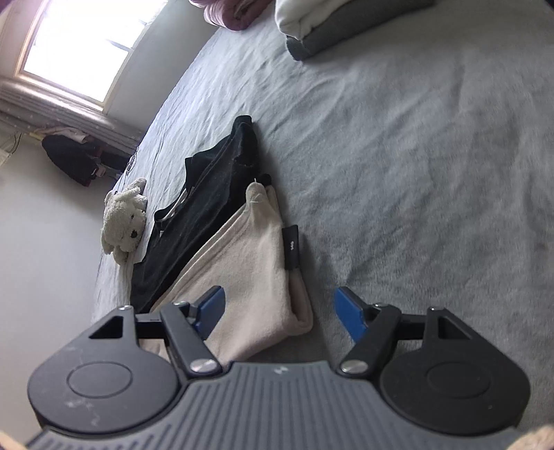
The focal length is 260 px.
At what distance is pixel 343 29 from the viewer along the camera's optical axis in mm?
222

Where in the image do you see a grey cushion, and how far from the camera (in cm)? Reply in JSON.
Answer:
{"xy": [346, 31], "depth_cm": 22.3}

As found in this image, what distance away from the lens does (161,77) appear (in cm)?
195.6

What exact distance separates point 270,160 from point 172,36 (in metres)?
2.388

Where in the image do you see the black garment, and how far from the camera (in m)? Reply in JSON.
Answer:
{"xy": [200, 215], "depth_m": 0.311}

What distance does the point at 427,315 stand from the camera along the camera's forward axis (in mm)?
77

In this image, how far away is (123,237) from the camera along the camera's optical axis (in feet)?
1.903

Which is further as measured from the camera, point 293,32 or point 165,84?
point 165,84

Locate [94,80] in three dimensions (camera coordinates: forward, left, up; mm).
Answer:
(1794, 1899, 1540)

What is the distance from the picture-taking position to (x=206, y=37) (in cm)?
178.0

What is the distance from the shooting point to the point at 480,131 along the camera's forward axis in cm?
11.2

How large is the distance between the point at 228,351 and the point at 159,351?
0.166 meters

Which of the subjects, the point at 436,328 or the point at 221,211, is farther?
the point at 221,211

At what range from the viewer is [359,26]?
21.0 centimetres

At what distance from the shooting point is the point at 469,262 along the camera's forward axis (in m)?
0.104

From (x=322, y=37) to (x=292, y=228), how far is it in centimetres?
23.6

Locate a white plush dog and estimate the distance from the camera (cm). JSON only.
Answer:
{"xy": [125, 221], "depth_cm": 56.6}

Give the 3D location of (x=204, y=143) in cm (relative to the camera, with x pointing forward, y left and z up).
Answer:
(44.5, 13.9, 16.0)

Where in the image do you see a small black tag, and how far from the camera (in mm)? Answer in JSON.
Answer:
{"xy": [292, 248], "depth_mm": 189}

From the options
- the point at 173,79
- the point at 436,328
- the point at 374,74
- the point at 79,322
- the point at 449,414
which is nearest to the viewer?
the point at 449,414

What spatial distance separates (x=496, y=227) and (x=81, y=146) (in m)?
2.833
